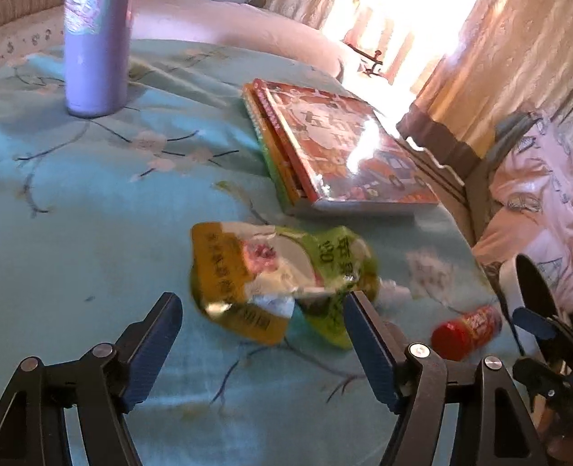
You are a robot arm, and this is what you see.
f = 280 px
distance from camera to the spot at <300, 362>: 14 cm.
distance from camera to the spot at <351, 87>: 205 cm.
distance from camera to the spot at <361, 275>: 17 cm.
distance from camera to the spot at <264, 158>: 23 cm.
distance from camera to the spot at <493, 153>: 134 cm.
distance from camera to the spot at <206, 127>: 22 cm.
